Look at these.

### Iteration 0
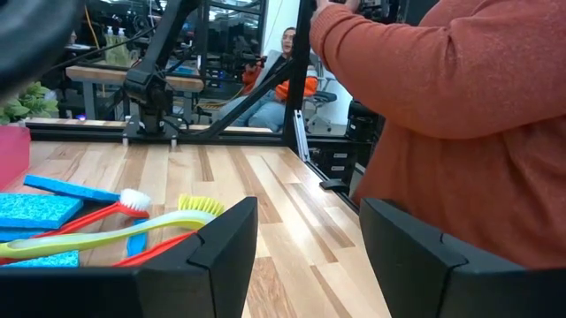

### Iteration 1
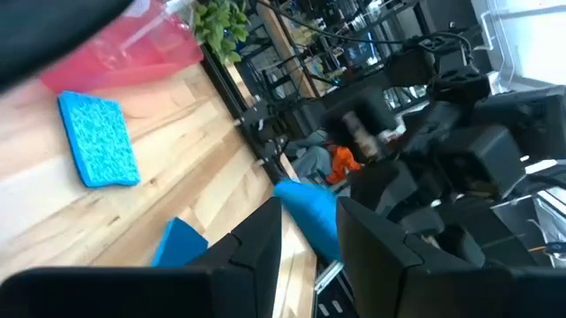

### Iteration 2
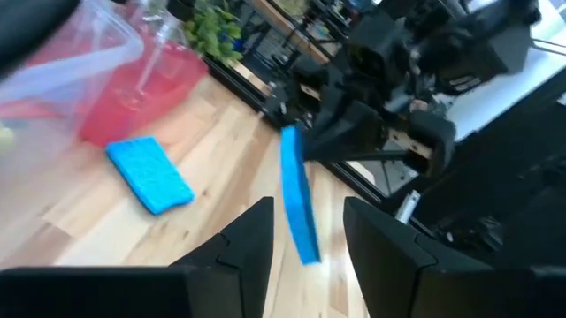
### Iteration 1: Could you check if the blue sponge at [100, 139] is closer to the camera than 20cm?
no

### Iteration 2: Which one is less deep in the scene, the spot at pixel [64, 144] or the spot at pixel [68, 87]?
the spot at pixel [68, 87]

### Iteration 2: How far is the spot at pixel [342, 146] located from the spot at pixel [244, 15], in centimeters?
173.7cm

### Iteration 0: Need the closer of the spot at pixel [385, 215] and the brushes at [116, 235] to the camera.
the spot at pixel [385, 215]

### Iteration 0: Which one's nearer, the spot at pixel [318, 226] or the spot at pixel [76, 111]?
the spot at pixel [318, 226]

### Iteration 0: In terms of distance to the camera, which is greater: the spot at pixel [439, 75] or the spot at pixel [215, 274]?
the spot at pixel [439, 75]

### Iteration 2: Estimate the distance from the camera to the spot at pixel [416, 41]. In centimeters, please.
26.1cm

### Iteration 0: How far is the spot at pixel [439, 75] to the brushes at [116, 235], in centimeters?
39.7cm

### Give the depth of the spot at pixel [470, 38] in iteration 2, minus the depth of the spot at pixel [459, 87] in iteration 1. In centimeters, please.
-4.6cm

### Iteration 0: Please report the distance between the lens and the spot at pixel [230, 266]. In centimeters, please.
7.1cm

